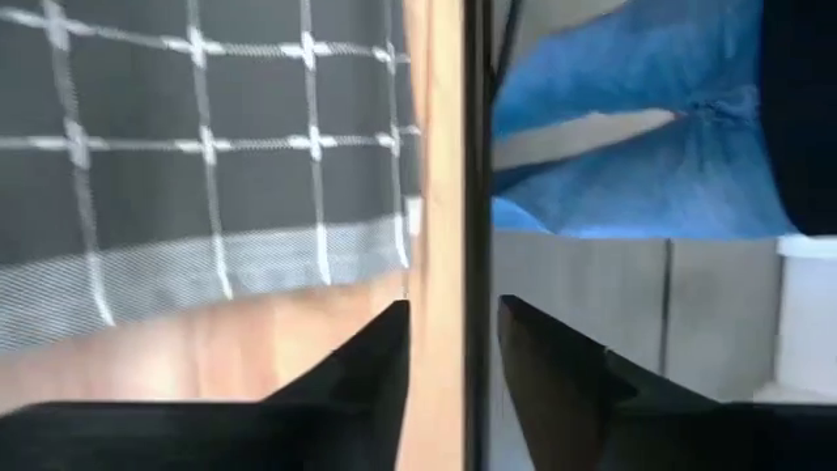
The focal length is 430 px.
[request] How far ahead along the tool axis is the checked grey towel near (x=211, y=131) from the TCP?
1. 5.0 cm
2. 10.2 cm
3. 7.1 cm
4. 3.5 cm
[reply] 1
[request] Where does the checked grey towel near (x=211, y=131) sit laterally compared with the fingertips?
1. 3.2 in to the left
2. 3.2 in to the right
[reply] 1
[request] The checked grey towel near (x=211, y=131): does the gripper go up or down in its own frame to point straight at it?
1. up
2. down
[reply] 1
